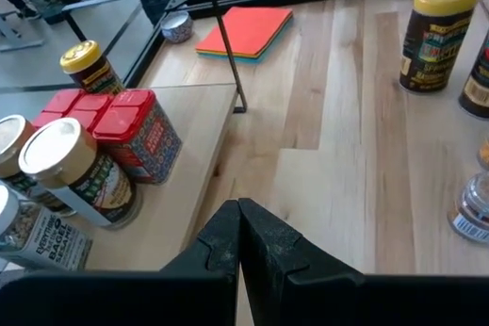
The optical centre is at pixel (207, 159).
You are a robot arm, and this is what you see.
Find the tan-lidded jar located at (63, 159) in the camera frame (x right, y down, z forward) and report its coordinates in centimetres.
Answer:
(-10.9, 0.1, 23.2)
